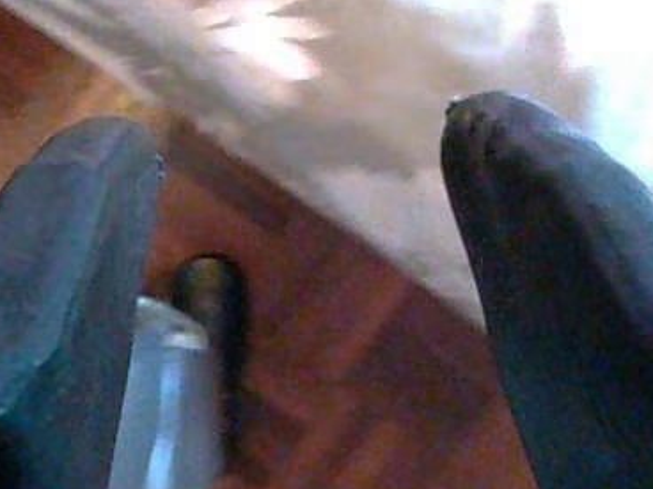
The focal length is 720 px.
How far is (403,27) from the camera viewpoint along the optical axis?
0.238m

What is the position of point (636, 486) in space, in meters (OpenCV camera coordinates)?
(0.027, 0.021, 0.065)

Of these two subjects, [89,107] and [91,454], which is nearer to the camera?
[91,454]

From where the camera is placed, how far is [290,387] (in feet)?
2.221

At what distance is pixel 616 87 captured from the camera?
0.234m

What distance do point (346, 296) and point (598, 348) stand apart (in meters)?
0.607

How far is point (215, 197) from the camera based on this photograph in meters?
0.648

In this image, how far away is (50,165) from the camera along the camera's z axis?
0.239 ft

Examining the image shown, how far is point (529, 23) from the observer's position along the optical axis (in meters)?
0.228

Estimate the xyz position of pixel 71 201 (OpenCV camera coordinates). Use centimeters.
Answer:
(-2.5, -0.4, 6.8)

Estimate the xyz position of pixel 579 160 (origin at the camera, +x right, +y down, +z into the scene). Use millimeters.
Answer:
(25, -9, 73)

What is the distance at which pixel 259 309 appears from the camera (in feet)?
2.187

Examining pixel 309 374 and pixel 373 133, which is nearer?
pixel 373 133

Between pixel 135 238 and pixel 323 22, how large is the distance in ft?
0.584

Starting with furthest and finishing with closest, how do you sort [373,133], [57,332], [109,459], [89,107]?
[89,107], [373,133], [109,459], [57,332]

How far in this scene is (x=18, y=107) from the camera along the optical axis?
0.625 m

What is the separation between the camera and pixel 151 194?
3.76 inches

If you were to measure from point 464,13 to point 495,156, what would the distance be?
16.1 cm

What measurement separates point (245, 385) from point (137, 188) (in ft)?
1.994

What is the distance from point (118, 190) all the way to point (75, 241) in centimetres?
1.2

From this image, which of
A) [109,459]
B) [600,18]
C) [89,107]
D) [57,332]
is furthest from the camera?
[89,107]

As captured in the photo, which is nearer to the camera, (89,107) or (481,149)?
(481,149)

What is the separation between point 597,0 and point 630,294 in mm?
192
